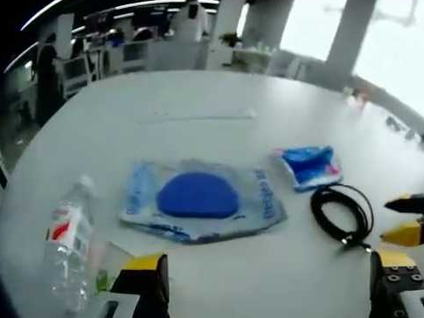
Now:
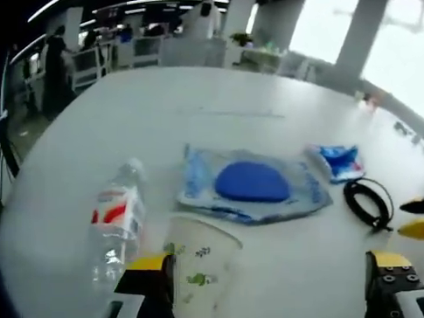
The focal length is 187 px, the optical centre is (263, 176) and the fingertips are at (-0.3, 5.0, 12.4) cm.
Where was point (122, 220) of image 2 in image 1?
[65, 238]
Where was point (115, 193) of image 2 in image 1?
[62, 212]
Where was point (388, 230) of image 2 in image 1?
[364, 247]
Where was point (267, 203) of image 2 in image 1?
[211, 219]
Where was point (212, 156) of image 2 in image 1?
[159, 168]
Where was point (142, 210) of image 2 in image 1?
[89, 228]
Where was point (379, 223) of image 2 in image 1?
[352, 239]
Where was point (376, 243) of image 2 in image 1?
[347, 263]
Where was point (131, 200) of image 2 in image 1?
[75, 218]
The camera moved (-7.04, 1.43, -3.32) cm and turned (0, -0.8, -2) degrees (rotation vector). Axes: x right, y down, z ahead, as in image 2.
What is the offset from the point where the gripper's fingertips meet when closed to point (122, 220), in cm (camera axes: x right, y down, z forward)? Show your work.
Match in image 1: (65, 238)
Lens distortion: too large to triangulate
Depth ≈ 13.1 cm
Right of the camera ≈ -12.9 cm
Down from the camera ≈ 4.0 cm
Offset = (right, down, depth) - fingertips = (-12.9, 4.0, 13.1) - (-0.3, 5.0, 12.4) = (-12.6, -1.0, 0.7) cm
If I closed now, would that point be between the fingertips? no
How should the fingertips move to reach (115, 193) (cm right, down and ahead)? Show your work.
Match in image 1: (62, 212)
Lens distortion: too large to triangulate
Depth ≈ 14.3 cm
Right of the camera ≈ -14.9 cm
Down from the camera ≈ 1.7 cm
Offset = (right, down, depth) - fingertips = (-14.9, 1.7, 14.3) - (-0.3, 5.0, 12.4) = (-14.6, -3.3, 1.9) cm
If I closed now, would that point be between the fingertips? no
